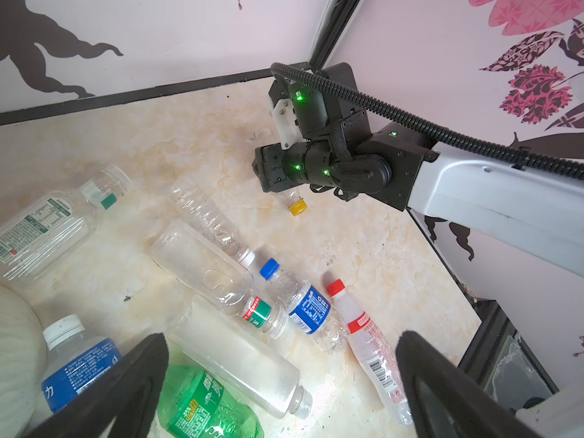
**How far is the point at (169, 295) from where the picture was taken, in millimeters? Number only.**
343

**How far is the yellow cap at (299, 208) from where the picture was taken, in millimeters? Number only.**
451

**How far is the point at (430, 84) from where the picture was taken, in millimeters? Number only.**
522

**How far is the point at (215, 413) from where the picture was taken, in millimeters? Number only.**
273

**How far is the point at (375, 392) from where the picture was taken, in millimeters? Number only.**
421

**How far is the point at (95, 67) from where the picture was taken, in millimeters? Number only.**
379

